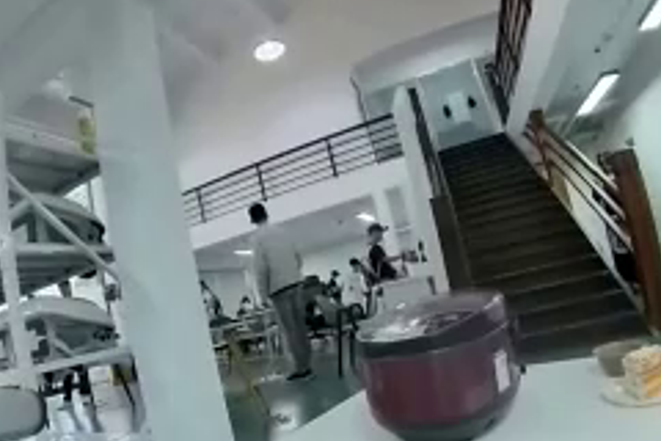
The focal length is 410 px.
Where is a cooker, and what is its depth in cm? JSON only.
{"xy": [439, 362], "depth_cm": 61.0}
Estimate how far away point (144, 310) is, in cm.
156.4
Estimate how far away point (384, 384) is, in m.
0.664
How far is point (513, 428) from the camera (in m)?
0.642
